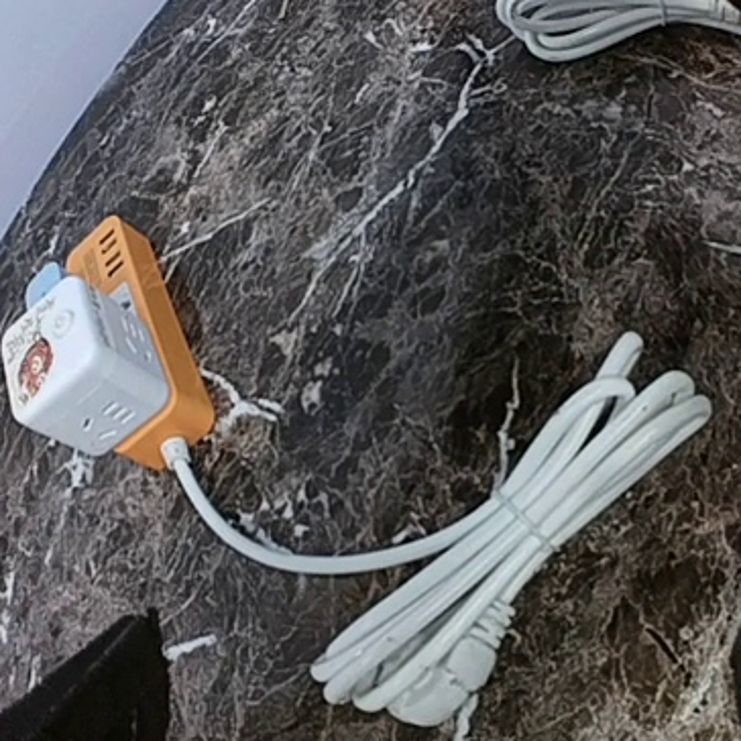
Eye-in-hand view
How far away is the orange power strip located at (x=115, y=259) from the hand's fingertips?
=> approx. 0.352 m
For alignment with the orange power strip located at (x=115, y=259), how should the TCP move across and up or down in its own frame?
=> left 0.195 m, down 0.049 m
